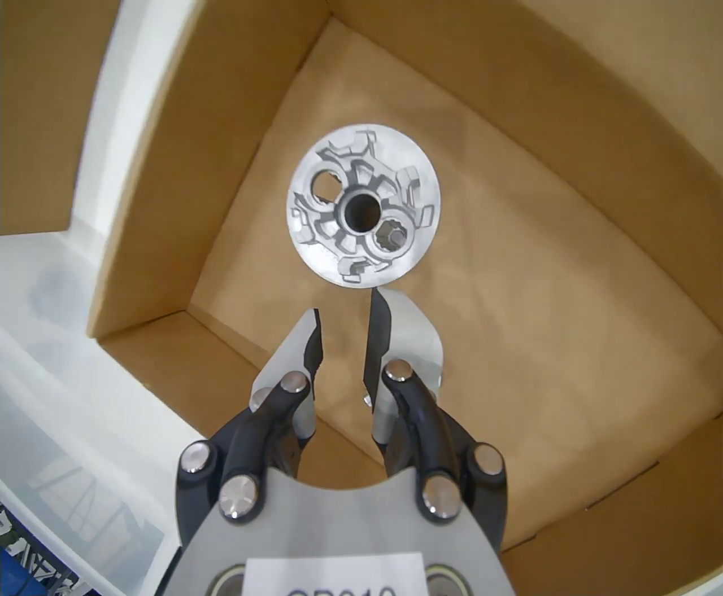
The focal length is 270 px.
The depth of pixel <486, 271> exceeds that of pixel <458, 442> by 0.08 metres.
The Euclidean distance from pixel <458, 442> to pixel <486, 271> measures 0.11 metres.
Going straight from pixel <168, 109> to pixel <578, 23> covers 0.14 metres.
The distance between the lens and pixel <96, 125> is 0.19 metres.
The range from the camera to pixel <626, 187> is 0.10 metres.
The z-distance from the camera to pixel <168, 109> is 0.10 metres.
